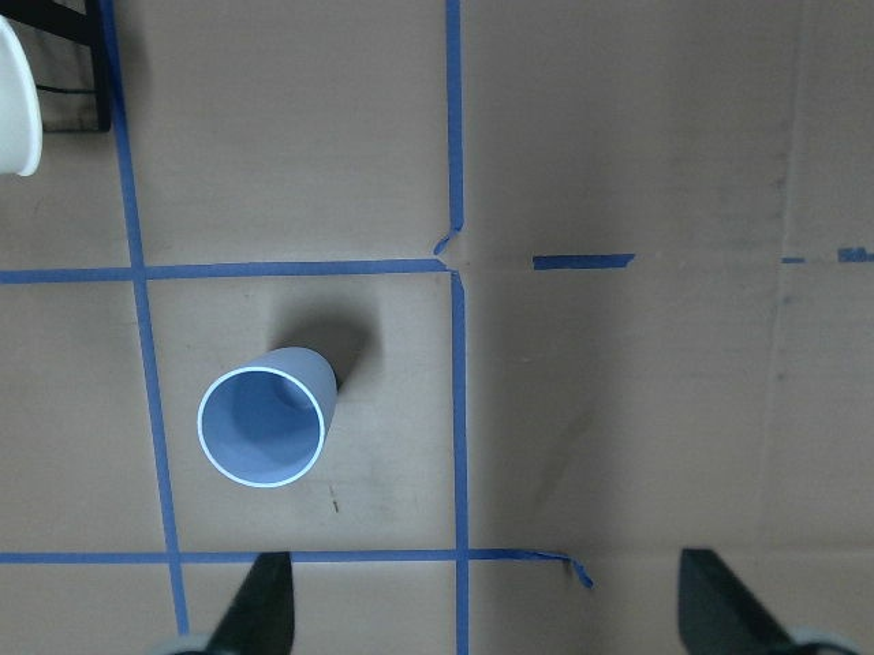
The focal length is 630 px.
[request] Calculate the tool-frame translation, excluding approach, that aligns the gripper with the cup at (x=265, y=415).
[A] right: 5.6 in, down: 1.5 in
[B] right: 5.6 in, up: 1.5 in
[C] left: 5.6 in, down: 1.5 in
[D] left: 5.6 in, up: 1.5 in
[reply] C
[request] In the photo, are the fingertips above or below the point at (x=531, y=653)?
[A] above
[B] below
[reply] A
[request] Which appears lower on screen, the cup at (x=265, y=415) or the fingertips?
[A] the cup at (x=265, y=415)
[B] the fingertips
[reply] B
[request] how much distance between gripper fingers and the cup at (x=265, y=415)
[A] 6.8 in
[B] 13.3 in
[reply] B
